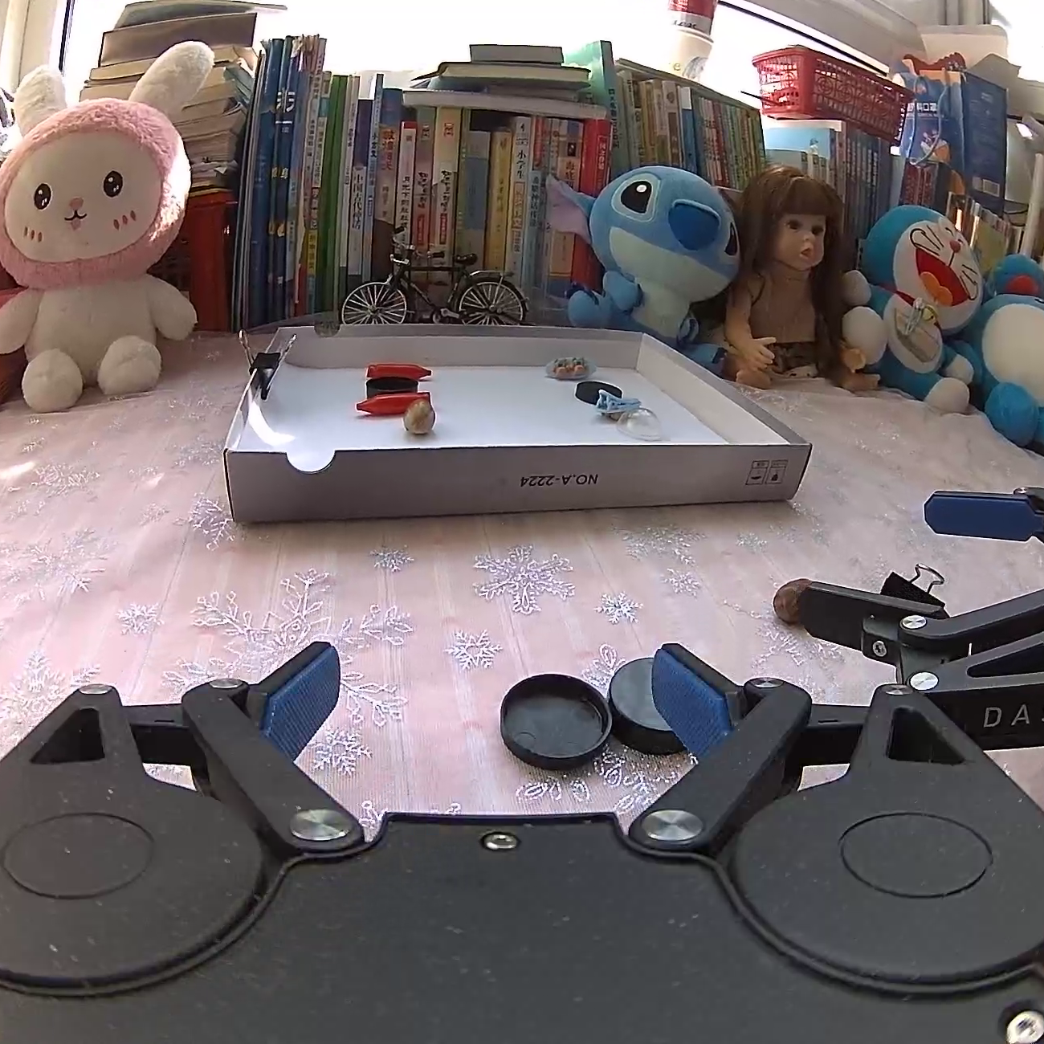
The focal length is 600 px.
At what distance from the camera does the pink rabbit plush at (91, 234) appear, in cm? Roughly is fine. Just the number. 32
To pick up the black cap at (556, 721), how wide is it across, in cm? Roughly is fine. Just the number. 3
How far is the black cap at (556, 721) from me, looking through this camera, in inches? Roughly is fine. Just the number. 7
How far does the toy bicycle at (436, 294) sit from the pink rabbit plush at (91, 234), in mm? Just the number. 334
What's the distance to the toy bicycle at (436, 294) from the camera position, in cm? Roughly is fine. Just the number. 56
